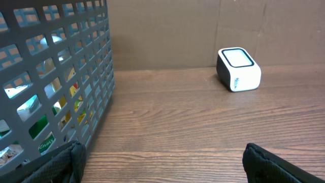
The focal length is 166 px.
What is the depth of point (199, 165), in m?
0.271
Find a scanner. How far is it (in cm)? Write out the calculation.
Location: (237, 68)
Opposite edges: (216, 69), (260, 69)
Span in the image = 260 - 216 = 44 px
True span ≈ 12.2 cm
Depth = focal length · true span / span in the image = 166 · 12.2 / 44 = 46.0 cm
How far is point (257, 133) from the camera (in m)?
0.324
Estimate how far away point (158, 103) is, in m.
0.431
